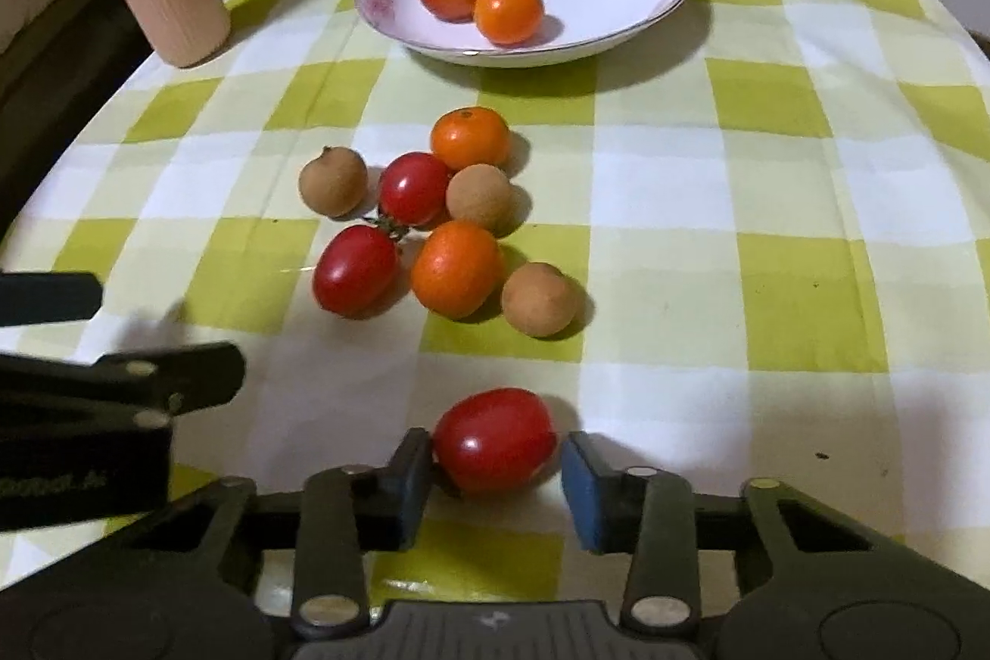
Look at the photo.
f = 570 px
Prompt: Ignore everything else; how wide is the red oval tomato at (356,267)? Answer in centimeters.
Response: 4cm

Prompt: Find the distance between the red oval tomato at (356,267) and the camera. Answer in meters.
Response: 0.20m

